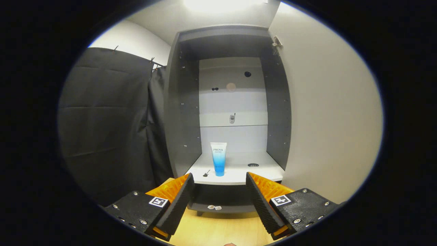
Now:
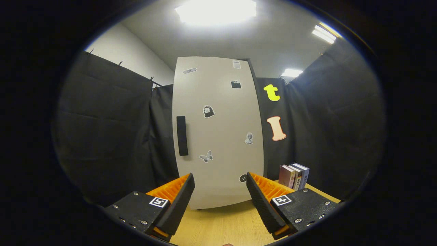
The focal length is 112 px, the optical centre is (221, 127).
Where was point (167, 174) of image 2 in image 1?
[166, 164]
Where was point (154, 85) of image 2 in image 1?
[155, 66]
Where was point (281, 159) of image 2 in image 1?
hidden
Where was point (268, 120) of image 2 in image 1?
hidden
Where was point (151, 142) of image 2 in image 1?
[149, 129]
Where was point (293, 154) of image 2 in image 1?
hidden
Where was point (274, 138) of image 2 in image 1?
hidden
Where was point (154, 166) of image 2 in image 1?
[153, 157]
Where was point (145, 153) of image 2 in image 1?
[142, 142]
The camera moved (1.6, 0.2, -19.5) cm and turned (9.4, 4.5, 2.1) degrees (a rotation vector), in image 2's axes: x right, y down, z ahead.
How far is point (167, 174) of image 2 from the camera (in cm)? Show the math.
Match in image 1: (166, 164)
Lens distortion: too large to triangulate
Estimated depth ≈ 91.4 cm
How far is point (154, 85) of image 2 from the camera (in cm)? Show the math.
Match in image 1: (155, 66)
Lens distortion: too large to triangulate
Estimated depth ≈ 123.2 cm
